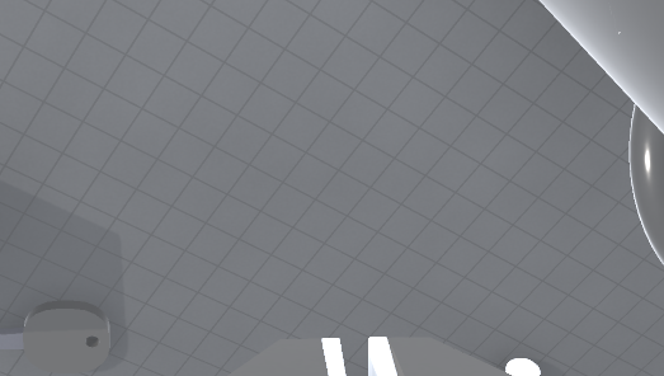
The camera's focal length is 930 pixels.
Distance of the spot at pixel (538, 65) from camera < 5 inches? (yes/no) No.
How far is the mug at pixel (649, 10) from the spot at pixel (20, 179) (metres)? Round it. About 0.15 metres.
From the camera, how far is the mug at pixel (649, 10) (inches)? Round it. About 6 inches.
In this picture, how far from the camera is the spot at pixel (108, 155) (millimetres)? About 228 millimetres.
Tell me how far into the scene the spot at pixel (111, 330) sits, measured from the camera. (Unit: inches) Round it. About 10 inches.
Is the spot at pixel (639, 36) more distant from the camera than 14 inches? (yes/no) No.
